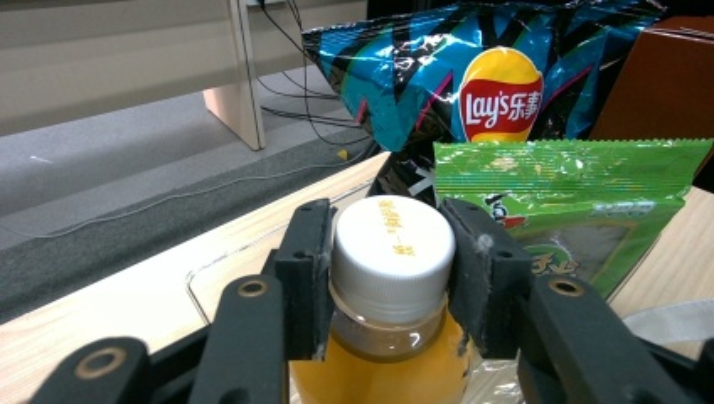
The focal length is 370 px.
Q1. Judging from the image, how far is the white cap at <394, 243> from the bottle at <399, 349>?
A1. Around 22 mm.

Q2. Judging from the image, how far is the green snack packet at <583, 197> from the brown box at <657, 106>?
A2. Around 61 mm.

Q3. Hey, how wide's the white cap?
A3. Probably around 24 mm.

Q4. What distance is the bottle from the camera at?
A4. I'd estimate 77 mm.

